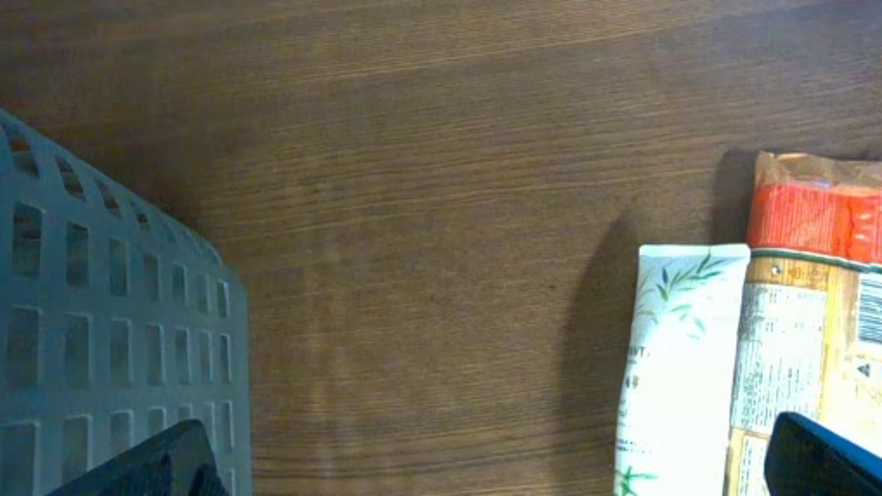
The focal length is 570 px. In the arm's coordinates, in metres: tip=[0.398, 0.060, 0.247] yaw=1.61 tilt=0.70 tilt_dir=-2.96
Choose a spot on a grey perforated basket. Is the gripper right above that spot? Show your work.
Grey perforated basket: at (94, 340)
Where the gripper would land: (541, 403)
Error right in the picture ≈ -0.164 m
Error up in the picture ≈ 0.025 m
Picture right, in the arm's axes = (cos(yaw), sin(yaw)) = (cos(1.61), sin(1.61)) = (-0.039, 0.999)
Picture up, in the arm's axes = (-sin(yaw), cos(yaw)) = (-0.999, -0.039)
Move = error right × picture right + error up × picture up = -0.164 × (-0.039, 0.999) + 0.025 × (-0.999, -0.039) = (-0.019, -0.165) m
New position = tip + move = (0.398, 0.060) + (-0.019, -0.165) = (0.379, -0.105) m
Distance to move = √((-0.019)² + (-0.165)²) = 0.166 m
Lined up (within 0.02 m)? 0.166 ≥ 0.02, so no
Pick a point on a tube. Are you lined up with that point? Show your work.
Tube: at (674, 403)
Where the gripper would land: (541, 403)
Error right in the picture ≈ 0.071 m
Error up in the picture ≈ 0.002 m
Picture right, in the arm's axes = (cos(yaw), sin(yaw)) = (cos(1.61), sin(1.61)) = (-0.039, 0.999)
Picture up, in the arm's axes = (-sin(yaw), cos(yaw)) = (-0.999, -0.039)
Move = error right × picture right + error up × picture up = 0.071 × (-0.039, 0.999) + 0.002 × (-0.999, -0.039) = (-0.005, 0.071) m
New position = tip + move = (0.398, 0.060) + (-0.005, 0.071) = (0.393, 0.131) m
Distance to move = √((-0.005)² + 0.071²) = 0.071 m
Lined up (within 0.02 m)? 0.071 ≥ 0.02, so no
